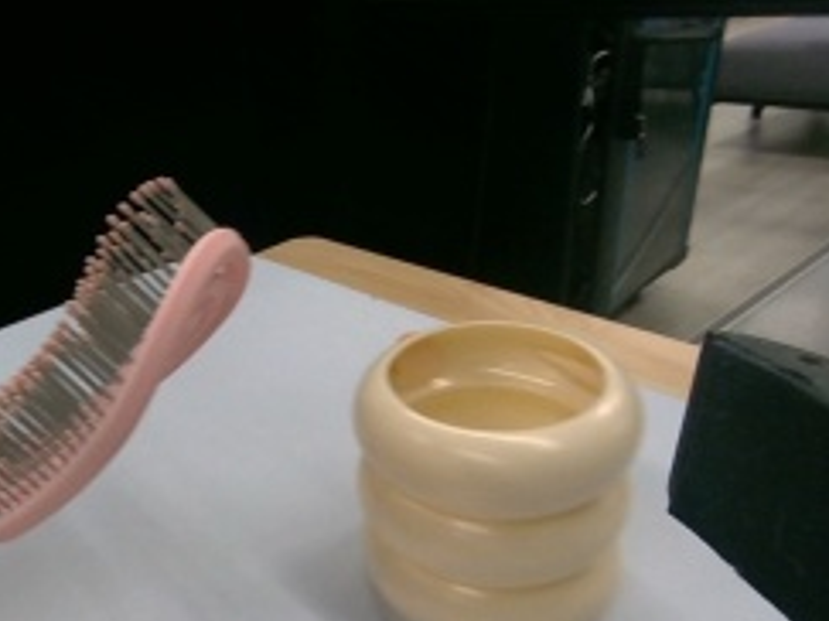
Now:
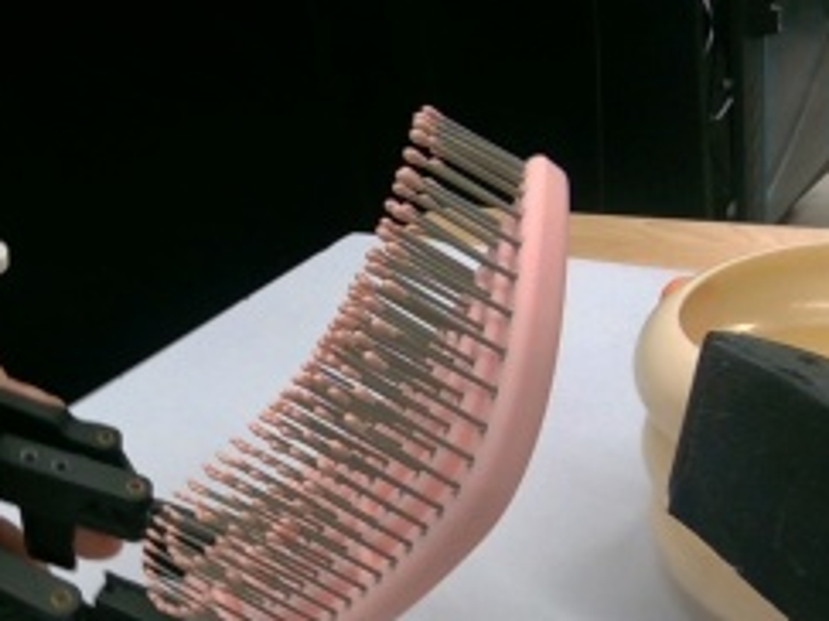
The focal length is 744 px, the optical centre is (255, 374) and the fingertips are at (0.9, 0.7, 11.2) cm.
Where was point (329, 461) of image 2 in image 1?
[38, 416]
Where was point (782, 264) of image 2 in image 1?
[486, 336]
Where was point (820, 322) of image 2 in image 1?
[502, 385]
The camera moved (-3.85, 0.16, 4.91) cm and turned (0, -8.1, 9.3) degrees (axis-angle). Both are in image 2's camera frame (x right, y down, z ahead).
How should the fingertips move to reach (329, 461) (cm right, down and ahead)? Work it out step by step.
In image 1: (38, 416)
Lens distortion: small
Without the rotation = (38, 416) rotated by (0, 8.1, -9.3) degrees = (157, 440)
Shift in x = 157 - 329 = -172 px
Pixels from centre = 157 - 255 = -98 px
Depth = (focal length * move right - pixels from centre * move ahead) / shift = (744 * (-3.85) - (-98) * 4.91) / (-172) = (-2864.4 - (-481.18)) / (-172) = -2383.22 / (-172) = 13.9 cm
Right of the camera = (x - centre x) * depth / focal length = (329 - 255) * 13.9 / 744 = 1.4 cm
Down from the camera = (y - centre y) * depth / focal length = (461 - 374) * 13.9 / 744 = 1.6 cm
From the fingertips = (right, down, depth) - fingertips = (1.4, 1.6, 13.9) - (0.9, 0.7, 11.2) = (0.5, 0.9, 2.7) cm
Would the fingertips close on that exact spot? no
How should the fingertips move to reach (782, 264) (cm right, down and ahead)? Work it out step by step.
In image 1: (486, 336)
Lens distortion: small
Without the rotation = (486, 336) rotated by (0, 8.1, -9.3) degrees = (597, 286)
Shift in x = 597 - 782 = -185 px
Pixels from centre = 597 - 255 = 342 px
Depth = (focal length * move right - pixels from centre * move ahead) / shift = (744 * (-3.85) - 342 * 4.91) / (-185) = (-2864.4 - 1679.22) / (-185) = -4543.62 / (-185) = 24.6 cm
Right of the camera ~ 17.7 cm
Down from the camera ~ -3.7 cm
From the fingertips = (right, down, depth) - fingertips = (17.7, -3.7, 24.6) - (0.9, 0.7, 11.2) = (16.8, -4.4, 13.4) cm
Would the fingertips close on that exact spot? no
